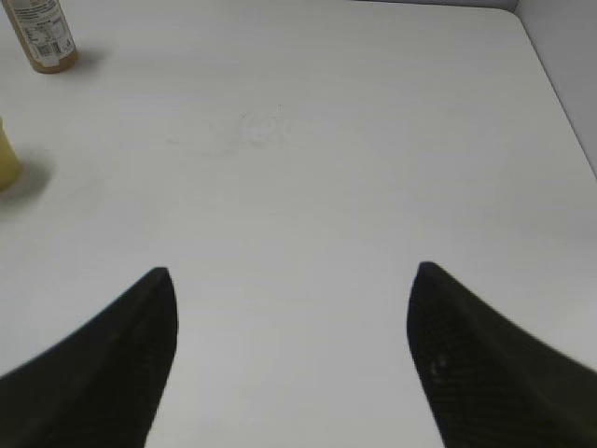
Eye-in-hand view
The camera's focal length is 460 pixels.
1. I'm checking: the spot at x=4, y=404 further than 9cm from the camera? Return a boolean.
False
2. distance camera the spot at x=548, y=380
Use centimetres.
7.1cm.
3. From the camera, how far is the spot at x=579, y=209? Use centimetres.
41.3cm.
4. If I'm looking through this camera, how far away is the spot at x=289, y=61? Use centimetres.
53.3cm.
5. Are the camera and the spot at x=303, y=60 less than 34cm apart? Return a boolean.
False
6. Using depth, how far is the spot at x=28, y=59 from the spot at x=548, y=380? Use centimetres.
56.6cm.
